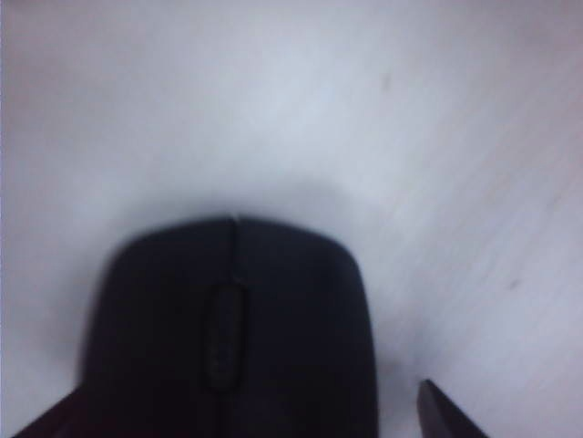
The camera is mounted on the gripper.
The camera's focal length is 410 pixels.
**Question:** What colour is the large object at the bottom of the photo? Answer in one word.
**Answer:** Black

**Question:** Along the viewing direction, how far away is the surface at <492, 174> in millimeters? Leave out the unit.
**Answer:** 109

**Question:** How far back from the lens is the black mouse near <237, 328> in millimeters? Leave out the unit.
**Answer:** 92

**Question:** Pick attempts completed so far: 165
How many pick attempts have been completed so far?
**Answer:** 165 pick attempts

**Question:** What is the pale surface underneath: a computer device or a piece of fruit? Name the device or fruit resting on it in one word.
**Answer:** Mouse

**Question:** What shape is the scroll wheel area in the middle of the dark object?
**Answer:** A long, narrow oval

